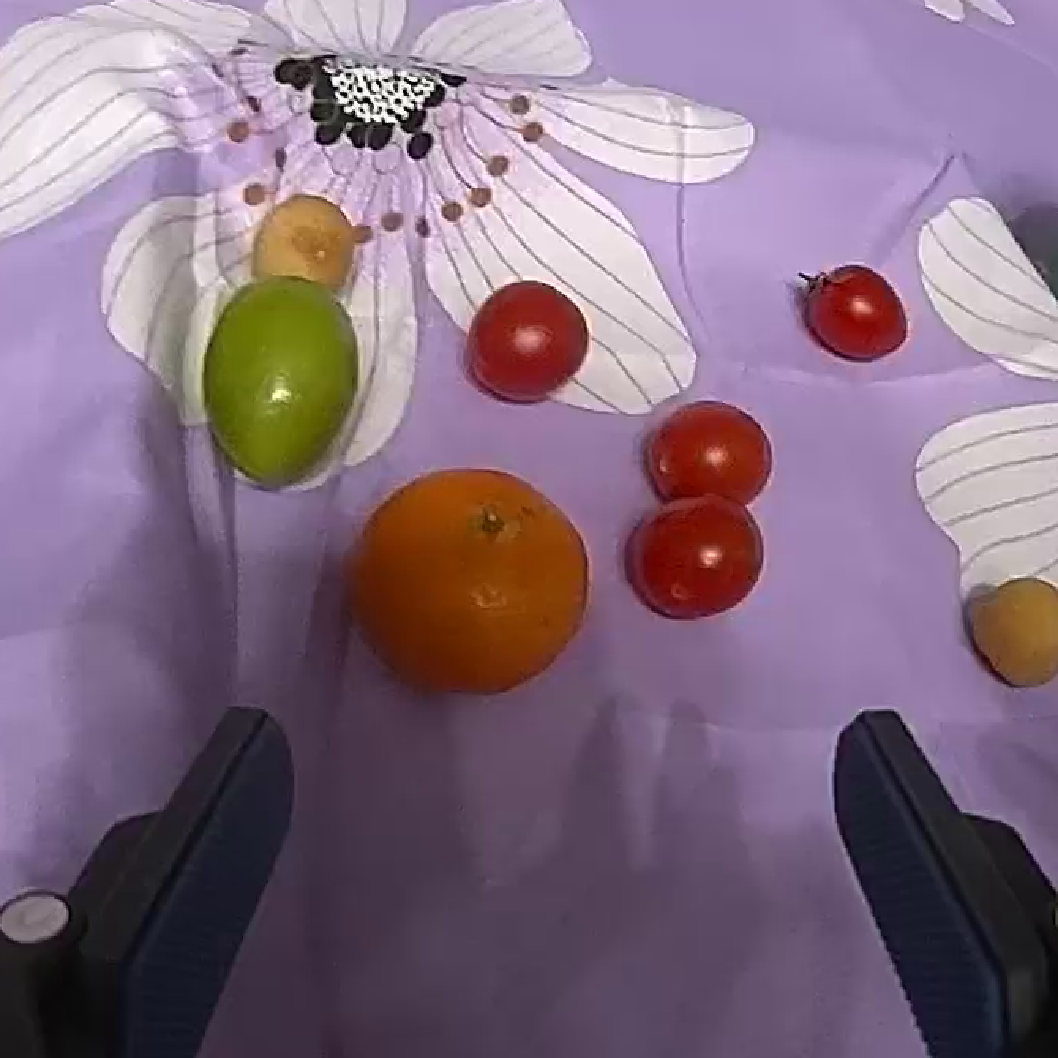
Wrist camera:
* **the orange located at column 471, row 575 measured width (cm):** 4.3
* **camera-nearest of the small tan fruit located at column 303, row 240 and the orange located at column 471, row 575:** orange
